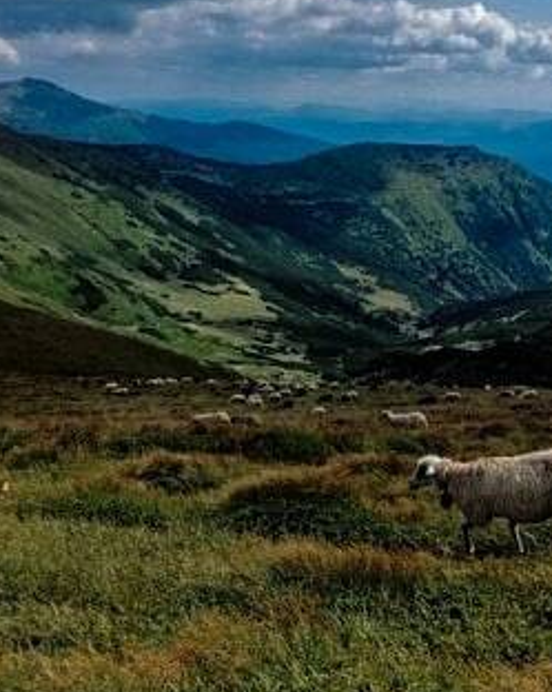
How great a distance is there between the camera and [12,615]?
37.4ft

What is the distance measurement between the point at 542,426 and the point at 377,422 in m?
6.13

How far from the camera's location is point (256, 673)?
926cm

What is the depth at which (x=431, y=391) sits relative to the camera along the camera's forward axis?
216ft

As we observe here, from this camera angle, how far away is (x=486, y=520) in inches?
581

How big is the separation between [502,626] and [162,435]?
56.5 ft

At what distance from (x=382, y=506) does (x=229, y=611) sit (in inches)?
229

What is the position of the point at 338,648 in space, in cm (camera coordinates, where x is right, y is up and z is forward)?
(63, -304, 988)

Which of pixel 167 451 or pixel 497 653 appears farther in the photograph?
pixel 167 451

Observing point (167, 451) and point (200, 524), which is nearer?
point (200, 524)

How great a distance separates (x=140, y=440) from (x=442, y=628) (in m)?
16.7

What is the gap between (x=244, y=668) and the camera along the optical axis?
939 centimetres

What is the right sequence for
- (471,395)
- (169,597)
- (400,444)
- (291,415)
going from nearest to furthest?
(169,597) → (400,444) → (291,415) → (471,395)

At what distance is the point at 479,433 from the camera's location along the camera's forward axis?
31.8m

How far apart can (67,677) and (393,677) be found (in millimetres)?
3007

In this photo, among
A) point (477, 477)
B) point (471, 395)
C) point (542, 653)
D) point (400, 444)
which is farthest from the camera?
point (471, 395)

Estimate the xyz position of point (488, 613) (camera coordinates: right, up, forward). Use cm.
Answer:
(240, -301, 1104)

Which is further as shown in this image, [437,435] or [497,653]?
[437,435]

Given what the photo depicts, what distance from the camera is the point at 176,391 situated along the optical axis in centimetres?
6337

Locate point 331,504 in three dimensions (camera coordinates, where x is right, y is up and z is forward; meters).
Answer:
(0.96, -2.73, 16.93)

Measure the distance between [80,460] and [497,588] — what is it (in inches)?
551

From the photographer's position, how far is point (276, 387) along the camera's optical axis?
72328 millimetres

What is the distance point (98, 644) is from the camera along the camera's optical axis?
10.4 meters
